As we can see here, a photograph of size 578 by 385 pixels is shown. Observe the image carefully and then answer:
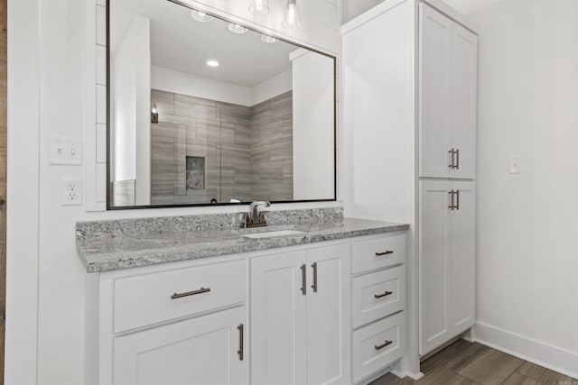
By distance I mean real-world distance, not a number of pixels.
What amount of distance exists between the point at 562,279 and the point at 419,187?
1.04m

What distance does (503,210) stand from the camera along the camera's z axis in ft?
7.31

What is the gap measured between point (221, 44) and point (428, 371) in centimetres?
228

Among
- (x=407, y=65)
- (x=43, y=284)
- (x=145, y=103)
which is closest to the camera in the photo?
(x=43, y=284)

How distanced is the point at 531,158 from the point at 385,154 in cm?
94

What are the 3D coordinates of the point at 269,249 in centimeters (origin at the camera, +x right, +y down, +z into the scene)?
(-8, 24, 139)

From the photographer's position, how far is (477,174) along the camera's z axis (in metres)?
2.36

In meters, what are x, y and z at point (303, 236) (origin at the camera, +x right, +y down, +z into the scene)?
(0.07, 0.20, 1.50)

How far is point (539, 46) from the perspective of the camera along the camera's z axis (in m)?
2.05

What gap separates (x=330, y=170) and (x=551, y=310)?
1620 millimetres

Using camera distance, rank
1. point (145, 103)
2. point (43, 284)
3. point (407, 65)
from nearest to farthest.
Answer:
point (43, 284), point (145, 103), point (407, 65)

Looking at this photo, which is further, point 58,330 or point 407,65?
point 407,65

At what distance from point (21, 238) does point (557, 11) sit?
9.99ft

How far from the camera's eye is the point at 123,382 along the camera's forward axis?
1054 mm

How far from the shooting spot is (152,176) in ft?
5.34

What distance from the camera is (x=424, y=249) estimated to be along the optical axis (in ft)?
6.38

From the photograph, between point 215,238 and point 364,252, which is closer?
point 215,238

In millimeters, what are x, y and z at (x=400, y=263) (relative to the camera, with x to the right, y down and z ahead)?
(648, 414, 1908)

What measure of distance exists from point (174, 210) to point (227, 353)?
76 cm

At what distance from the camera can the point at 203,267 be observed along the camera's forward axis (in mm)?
1206

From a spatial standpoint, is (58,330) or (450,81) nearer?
(58,330)

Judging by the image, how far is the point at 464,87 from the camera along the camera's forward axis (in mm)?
2229

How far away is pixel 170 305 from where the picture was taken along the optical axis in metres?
1.13
